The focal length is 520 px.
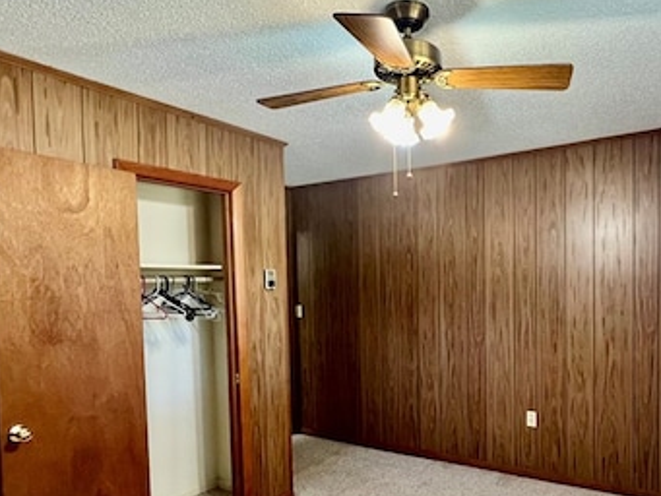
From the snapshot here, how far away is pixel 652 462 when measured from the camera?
296cm

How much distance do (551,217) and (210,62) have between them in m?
2.41

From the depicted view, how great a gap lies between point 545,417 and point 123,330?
277 centimetres

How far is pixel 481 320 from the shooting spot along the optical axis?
386 centimetres

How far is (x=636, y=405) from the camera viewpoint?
305 cm

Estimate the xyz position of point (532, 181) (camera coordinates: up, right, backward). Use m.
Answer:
(0.48, 1.48, -3.65)

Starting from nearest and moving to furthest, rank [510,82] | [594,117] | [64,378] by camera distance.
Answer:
[510,82] → [64,378] → [594,117]

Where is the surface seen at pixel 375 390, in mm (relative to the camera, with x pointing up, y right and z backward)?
(-1269, 420, -4481)

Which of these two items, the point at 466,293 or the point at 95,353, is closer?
the point at 95,353

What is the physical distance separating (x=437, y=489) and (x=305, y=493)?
36.2 inches

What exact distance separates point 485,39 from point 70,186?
1.84m

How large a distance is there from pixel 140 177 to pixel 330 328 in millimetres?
2419

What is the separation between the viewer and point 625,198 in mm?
3211

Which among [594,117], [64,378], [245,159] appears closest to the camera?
[64,378]

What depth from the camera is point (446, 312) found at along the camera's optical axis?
4.05m

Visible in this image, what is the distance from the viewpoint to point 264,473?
3288mm

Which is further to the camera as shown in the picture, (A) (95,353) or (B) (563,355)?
(B) (563,355)

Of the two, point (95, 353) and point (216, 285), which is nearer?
point (95, 353)

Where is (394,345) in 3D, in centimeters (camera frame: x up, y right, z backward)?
(-85, 57, -436)

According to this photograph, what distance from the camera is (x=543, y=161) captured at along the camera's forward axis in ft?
11.8

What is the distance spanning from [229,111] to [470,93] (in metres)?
1.29

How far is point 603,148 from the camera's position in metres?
3.32

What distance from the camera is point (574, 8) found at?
1761 mm
